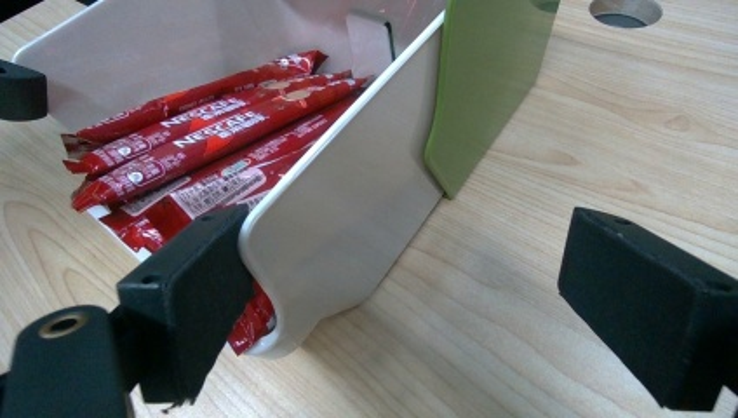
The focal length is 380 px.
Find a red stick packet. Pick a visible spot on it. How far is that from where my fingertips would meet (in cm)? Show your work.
Where the fingertips would meet: at (398, 230), depth: about 11.2 cm
Red stick packet: at (296, 65), depth: about 20.0 cm
Forward = object depth - fingertip depth = 20.0 - 11.2 = 8.8 cm
Right of the fingertips: about -4.7 cm
Down from the fingertips: about -8.2 cm
Distance = sqrt(forward^2 + right^2 + down^2) = sqrt(8.8^2 + (-4.7)^2 + (-8.2)^2) = 12.9 cm
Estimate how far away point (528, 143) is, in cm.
23.1
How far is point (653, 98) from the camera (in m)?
0.239
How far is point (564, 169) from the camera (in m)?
0.217
